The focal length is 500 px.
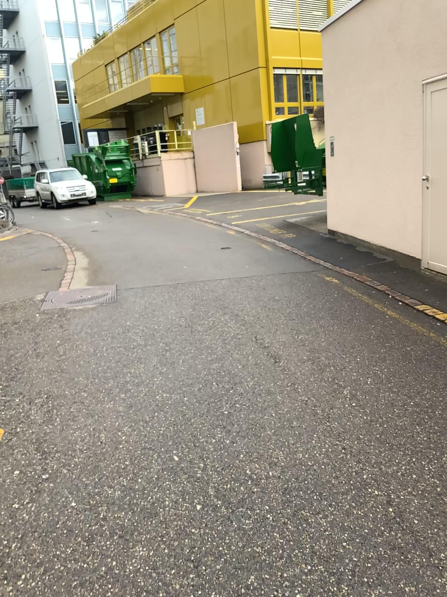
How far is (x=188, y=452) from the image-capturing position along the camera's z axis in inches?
105

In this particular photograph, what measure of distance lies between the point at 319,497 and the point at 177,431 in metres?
0.93

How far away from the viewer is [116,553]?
2020 millimetres

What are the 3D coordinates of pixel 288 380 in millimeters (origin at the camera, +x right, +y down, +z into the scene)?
(458, 610, 3445)

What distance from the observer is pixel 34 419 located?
10.1 feet

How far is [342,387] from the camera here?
3.31 m

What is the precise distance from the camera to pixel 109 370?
3.74 metres

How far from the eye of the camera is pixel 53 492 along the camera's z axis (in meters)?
2.41

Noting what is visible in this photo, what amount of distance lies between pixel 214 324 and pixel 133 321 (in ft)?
2.63

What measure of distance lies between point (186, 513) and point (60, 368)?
1989 mm

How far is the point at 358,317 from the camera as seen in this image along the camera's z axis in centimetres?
464

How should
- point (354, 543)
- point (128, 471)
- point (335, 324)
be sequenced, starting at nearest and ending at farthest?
point (354, 543), point (128, 471), point (335, 324)

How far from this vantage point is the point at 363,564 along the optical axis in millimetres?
1900

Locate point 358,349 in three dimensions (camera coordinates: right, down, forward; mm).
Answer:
(1068, 454, 3906)

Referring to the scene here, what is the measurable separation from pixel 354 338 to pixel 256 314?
40.3 inches

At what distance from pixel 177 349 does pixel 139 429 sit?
1209 millimetres

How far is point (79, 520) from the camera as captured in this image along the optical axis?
221 centimetres

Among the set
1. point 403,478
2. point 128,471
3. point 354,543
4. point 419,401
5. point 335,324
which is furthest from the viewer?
point 335,324

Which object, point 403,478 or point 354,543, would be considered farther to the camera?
point 403,478

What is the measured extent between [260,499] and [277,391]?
1070 millimetres

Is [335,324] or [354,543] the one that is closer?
[354,543]

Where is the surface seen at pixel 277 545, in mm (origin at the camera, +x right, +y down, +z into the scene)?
(221, 1025, 2012)
